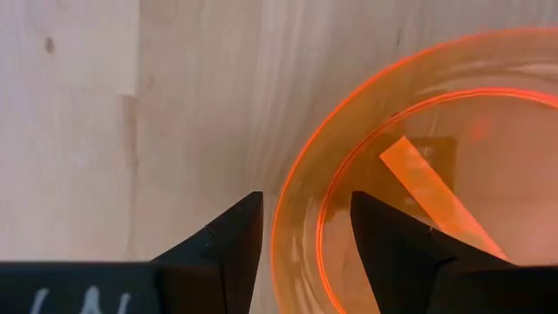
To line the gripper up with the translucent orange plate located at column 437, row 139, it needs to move 49mm to the right.
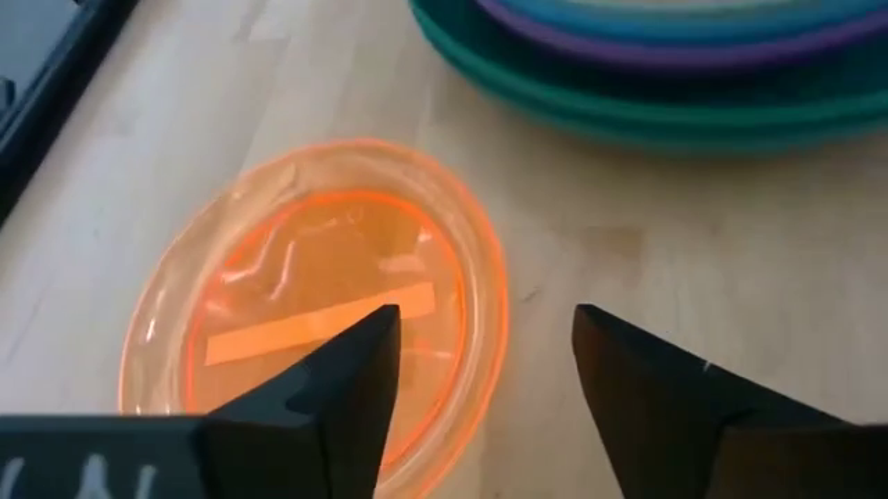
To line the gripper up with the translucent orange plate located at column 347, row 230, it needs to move 52mm to the left.
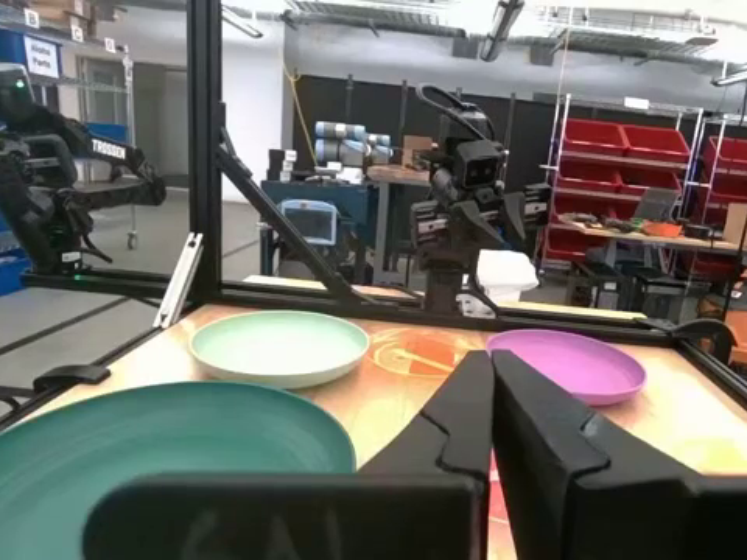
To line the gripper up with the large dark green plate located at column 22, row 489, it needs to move 288mm to the left.
